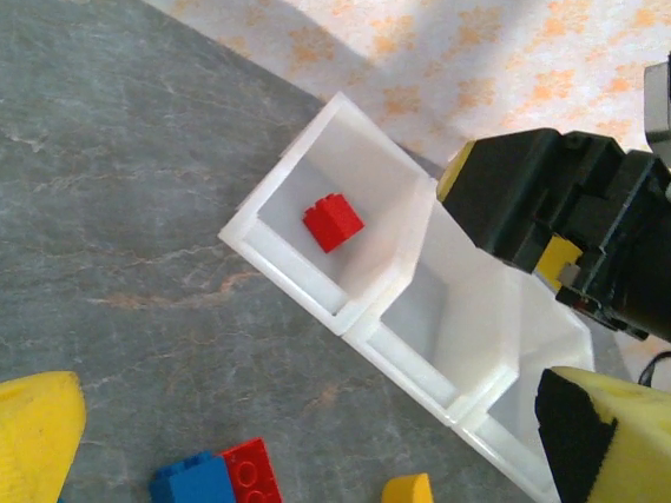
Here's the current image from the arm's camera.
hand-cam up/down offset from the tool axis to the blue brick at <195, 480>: 6.0 inches down
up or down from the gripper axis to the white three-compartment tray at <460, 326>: down
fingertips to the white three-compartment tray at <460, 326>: 15.1 inches
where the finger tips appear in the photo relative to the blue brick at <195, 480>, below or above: above
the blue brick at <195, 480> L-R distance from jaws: 2.3 inches left
